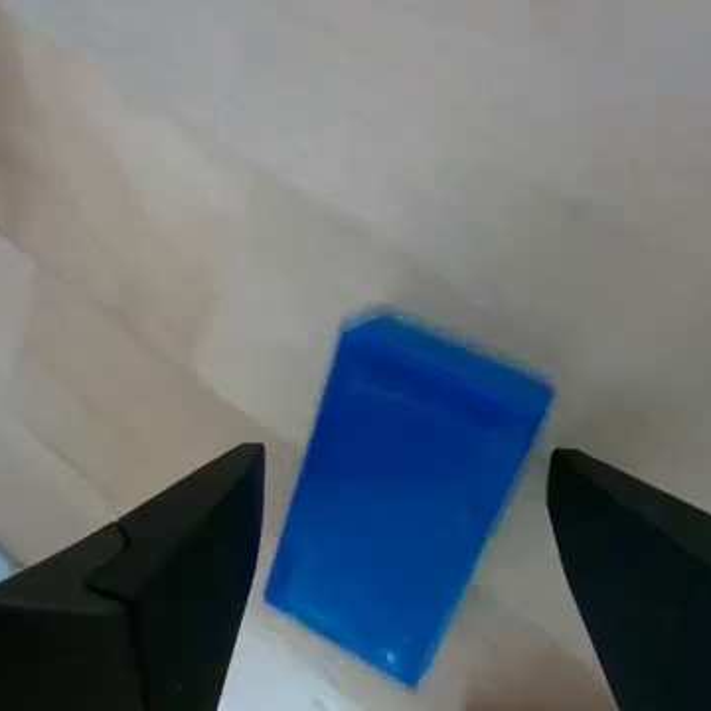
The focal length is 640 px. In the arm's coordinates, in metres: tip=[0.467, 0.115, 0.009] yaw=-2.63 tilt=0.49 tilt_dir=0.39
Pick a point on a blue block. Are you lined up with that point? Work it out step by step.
Blue block: at (411, 492)
Going straight down, the gripper lands at: (404, 473)
Error right in the image ≈ 0.003 m
Error up in the image ≈ -0.001 m
Image right, in the arm's axes = (cos(yaw), sin(yaw)) = (cos(-2.63), sin(-2.63)) = (-0.872, -0.490)
Image up, in the arm's axes = (-sin(yaw), cos(yaw)) = (0.490, -0.872)
Move = error right × image right + error up × image up = 0.003 × (-0.872, -0.490) + (-0.001) × (0.490, -0.872) = (-0.003, -0.001) m
Target = tip + move = (0.467, 0.115) + (-0.003, -0.001) = (0.464, 0.114) m
Distance to move = √((-0.003)² + (-0.001)²) = 0.003 m
Lined up (within 0.02 m)? 0.003 < 0.02, so yes
